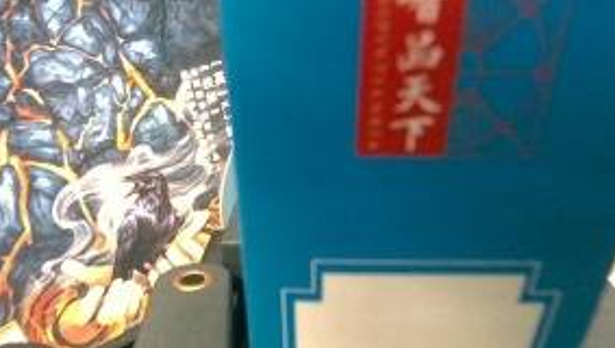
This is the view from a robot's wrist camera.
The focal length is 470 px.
<question>Identify whichever of the surface at (198, 120) and the surface at (368, 190) lies farther from the camera.
[A] the surface at (368, 190) [B] the surface at (198, 120)</question>
<answer>B</answer>
<question>Estimate the camera's range to the surface at (337, 25).
[A] 4.0cm [B] 2.1cm</question>
<answer>A</answer>
<question>How far away from the viewer does the surface at (261, 101) sit?
[A] 2.1cm [B] 9.2cm [C] 4.4cm</question>
<answer>C</answer>
<question>What depth would a depth sensor at the camera report for the surface at (568, 127)?
[A] 17.4cm [B] 2.2cm [C] 8.7cm [D] 4.3cm</question>
<answer>D</answer>
<question>Give me the range from the camera to the surface at (400, 11).
[A] 3.9cm [B] 0.7cm [C] 2.2cm [D] 1.3cm</question>
<answer>A</answer>
<question>From the camera, how far is the surface at (85, 168)?
[A] 6.7cm [B] 43.8cm [C] 23.4cm [D] 12.5cm</question>
<answer>C</answer>
<question>What's the distance between the surface at (337, 25) and the surface at (568, 127)?</question>
<answer>2.3cm</answer>
